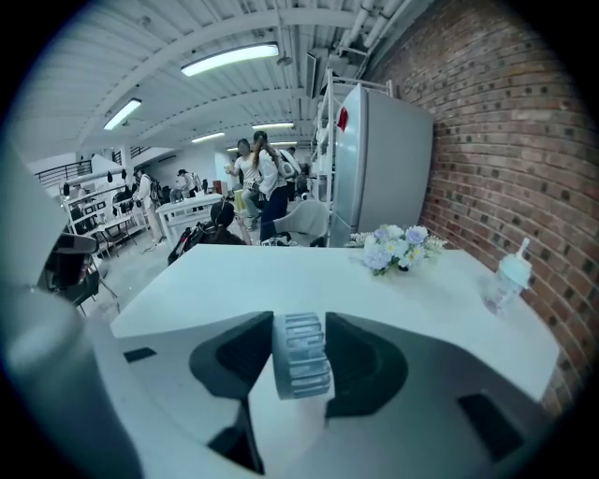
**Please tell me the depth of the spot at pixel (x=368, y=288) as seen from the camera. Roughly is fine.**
The spot at pixel (x=368, y=288) sits about 31 cm away.

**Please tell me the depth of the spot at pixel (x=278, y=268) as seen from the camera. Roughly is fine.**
The spot at pixel (x=278, y=268) sits about 38 cm away.

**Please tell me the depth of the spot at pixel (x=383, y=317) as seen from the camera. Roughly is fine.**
The spot at pixel (x=383, y=317) sits about 23 cm away.

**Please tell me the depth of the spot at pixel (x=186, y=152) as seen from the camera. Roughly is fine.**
The spot at pixel (x=186, y=152) sits about 396 cm away.

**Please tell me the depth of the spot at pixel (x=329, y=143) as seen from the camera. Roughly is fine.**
The spot at pixel (x=329, y=143) sits about 109 cm away.

